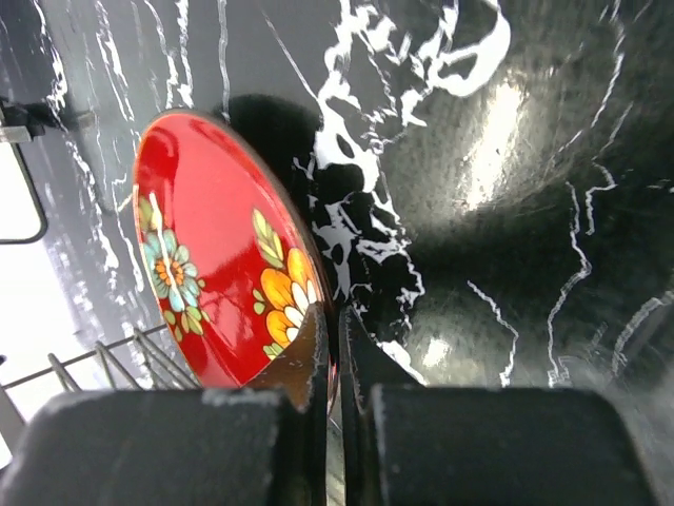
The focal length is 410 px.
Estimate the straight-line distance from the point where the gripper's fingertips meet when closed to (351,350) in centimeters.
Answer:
5.3

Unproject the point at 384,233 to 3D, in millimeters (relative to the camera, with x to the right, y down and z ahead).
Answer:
(15, -8, 140)

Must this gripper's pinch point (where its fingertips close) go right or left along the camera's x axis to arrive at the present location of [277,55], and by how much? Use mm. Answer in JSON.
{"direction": "left", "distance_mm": 20}

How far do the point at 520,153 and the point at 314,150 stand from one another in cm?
7.1

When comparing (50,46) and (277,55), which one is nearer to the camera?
(277,55)

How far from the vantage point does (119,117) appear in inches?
9.42

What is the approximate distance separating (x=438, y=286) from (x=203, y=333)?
0.525 feet

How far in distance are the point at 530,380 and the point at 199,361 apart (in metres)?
0.187

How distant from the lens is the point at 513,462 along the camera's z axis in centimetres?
3.0

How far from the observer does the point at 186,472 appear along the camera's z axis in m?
0.030

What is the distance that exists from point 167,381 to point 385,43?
0.390m

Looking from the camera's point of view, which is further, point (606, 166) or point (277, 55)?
point (277, 55)

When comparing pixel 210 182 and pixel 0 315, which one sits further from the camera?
pixel 0 315

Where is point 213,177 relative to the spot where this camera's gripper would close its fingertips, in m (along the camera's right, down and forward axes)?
(-0.055, -0.055, 0.034)

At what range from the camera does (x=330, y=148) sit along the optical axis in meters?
0.141

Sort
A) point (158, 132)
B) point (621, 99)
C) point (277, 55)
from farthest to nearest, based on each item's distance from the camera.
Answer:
point (158, 132) > point (277, 55) > point (621, 99)

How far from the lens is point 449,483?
0.097 feet

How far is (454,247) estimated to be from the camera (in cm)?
12.4

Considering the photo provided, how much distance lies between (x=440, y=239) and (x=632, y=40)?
0.065 metres

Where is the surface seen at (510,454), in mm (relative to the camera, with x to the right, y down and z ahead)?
(13, 15, 31)

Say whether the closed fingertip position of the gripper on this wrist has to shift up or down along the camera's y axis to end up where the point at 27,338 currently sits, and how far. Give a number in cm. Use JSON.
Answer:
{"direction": "down", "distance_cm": 11.0}

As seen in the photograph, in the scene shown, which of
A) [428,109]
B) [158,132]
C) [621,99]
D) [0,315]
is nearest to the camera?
[621,99]

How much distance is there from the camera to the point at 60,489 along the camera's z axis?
0.029 meters

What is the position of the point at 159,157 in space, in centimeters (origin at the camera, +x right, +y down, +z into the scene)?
(-8.6, -4.7, 19.5)

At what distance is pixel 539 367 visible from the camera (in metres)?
0.121

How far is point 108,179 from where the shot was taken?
0.957 ft
